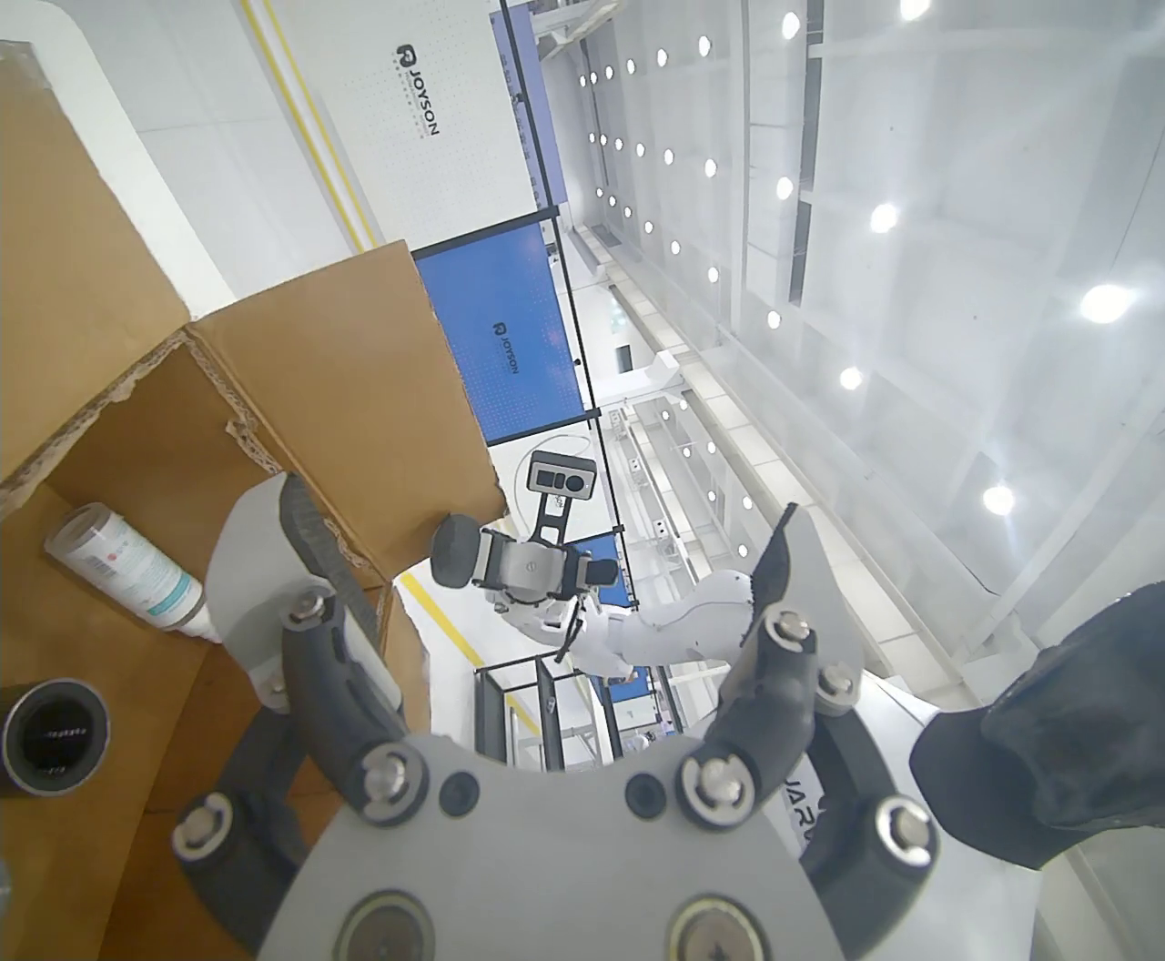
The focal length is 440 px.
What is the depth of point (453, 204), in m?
2.404
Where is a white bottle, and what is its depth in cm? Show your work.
Pixel: (126, 569)
Edges: (121, 606), (161, 551)
Size in the image = sqrt((161 - 121)^2 + (606 - 551)^2) = 68 px
Actual size ≈ 4.1 cm
Distance from the camera = focal length * actual size / size in the image = 440 * 4.1 / 68 = 26.5 cm
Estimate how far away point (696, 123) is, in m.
5.043
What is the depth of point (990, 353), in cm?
328.8
